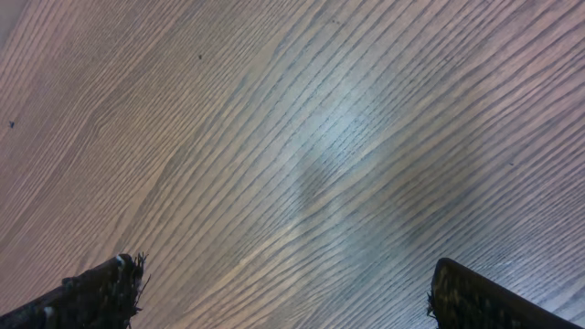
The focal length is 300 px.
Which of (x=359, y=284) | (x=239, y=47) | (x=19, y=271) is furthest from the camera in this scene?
(x=19, y=271)

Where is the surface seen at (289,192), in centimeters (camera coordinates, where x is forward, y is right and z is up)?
(26.0, 0.0, -2.6)

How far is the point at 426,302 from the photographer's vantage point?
0.764ft

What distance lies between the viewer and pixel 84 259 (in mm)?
328

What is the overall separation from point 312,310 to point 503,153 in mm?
197

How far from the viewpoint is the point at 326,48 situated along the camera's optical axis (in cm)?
24.5

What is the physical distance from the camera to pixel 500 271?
0.714ft

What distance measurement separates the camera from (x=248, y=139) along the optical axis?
10.56 inches

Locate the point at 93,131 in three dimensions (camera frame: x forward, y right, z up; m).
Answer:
(0.317, -0.211, 0.034)

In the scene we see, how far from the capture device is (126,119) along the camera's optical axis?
0.304 meters

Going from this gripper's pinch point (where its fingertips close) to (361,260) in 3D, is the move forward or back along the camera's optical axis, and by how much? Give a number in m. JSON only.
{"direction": "forward", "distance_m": 0.150}

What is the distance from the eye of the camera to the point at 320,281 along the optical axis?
25.6 centimetres

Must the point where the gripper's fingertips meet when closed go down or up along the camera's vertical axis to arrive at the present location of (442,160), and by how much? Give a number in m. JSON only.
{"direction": "up", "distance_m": 0.037}

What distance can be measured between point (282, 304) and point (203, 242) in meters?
0.094

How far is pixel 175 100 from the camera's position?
0.943 ft

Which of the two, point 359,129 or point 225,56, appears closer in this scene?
point 359,129

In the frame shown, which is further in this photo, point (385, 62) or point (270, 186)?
point (270, 186)

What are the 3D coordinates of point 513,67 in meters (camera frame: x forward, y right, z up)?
(0.210, 0.160, 0.068)

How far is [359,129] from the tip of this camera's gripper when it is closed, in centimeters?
16.9

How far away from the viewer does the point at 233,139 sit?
0.272 m

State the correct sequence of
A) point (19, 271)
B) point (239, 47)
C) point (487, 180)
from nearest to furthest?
point (487, 180) < point (239, 47) < point (19, 271)

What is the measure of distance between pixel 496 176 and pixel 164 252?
0.302m

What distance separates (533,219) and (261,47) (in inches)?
9.83

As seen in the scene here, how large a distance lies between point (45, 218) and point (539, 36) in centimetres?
50.3

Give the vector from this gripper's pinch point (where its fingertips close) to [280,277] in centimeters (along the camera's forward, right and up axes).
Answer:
(17.1, -0.8, -6.8)

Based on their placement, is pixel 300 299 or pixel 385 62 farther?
pixel 300 299

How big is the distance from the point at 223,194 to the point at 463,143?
20.5 cm
